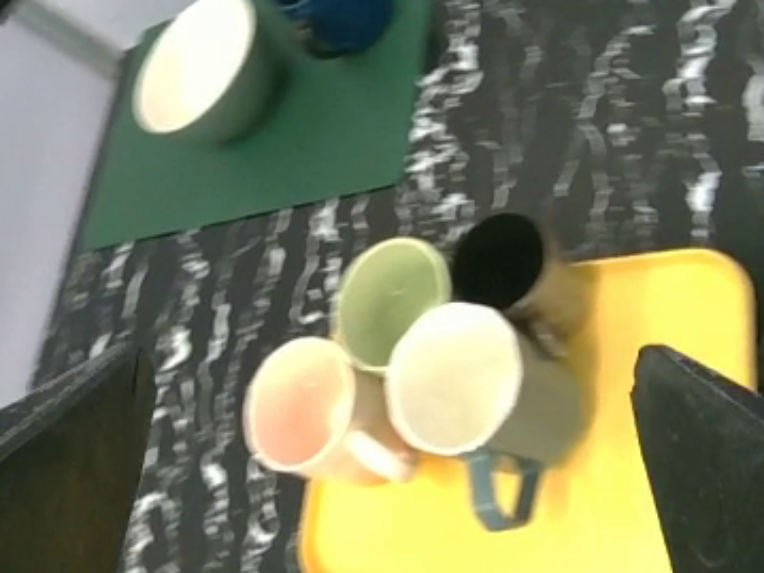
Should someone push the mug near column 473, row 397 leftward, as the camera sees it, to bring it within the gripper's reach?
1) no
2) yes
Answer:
2)
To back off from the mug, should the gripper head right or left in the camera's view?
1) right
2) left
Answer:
2)
